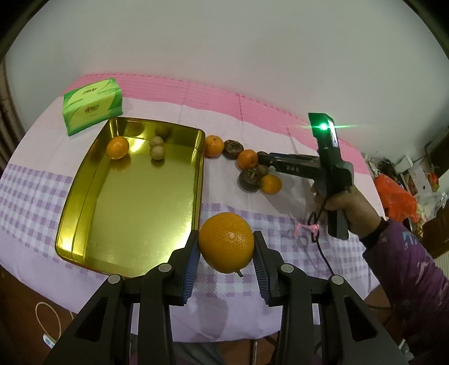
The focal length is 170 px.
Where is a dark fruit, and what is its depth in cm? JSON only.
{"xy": [248, 178], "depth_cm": 29.1}
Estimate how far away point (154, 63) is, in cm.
38.0
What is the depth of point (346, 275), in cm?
28.3
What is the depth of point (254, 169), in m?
0.311
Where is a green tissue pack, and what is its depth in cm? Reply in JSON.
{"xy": [94, 103], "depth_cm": 22.6}
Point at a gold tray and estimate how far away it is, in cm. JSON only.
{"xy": [131, 209], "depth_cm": 21.9}
